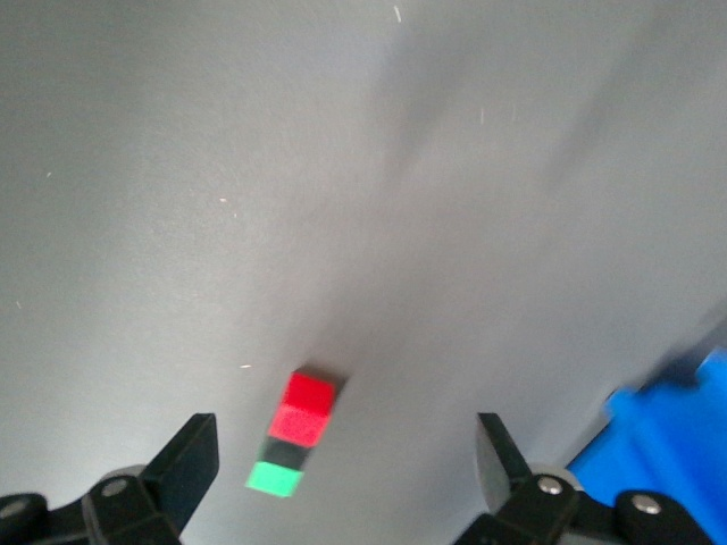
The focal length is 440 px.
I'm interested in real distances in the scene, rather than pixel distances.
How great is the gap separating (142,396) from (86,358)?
0.052 m

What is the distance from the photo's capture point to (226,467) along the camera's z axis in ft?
1.286

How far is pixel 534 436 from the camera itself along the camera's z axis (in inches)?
14.24

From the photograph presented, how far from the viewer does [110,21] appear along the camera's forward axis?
0.736 feet

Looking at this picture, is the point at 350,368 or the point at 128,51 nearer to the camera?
the point at 128,51

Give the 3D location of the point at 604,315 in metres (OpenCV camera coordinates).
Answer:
(0.166, 0.028, 0.303)

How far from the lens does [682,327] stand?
306 mm

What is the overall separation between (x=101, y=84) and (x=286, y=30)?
0.353 ft

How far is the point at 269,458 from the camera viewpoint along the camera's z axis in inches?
12.69

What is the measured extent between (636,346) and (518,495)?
26.7 cm

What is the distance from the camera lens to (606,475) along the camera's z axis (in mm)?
328

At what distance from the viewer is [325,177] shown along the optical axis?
26.3 cm

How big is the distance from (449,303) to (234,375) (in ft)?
0.574

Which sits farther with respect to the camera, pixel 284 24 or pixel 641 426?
pixel 641 426

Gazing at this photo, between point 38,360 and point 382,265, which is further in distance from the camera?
point 38,360

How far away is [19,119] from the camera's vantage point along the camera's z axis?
0.817ft

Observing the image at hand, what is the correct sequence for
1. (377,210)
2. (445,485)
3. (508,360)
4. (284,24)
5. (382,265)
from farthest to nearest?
(445,485) → (508,360) → (382,265) → (377,210) → (284,24)

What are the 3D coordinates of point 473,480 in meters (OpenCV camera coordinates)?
(0.096, 0.187, 0.394)

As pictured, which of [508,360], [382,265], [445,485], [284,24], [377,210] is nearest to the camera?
[284,24]

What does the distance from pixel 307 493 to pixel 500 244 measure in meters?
0.293

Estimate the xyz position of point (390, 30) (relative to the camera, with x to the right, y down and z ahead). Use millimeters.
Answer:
(12, -125, 224)

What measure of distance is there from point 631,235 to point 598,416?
0.158 m

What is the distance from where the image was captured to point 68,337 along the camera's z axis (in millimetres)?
327
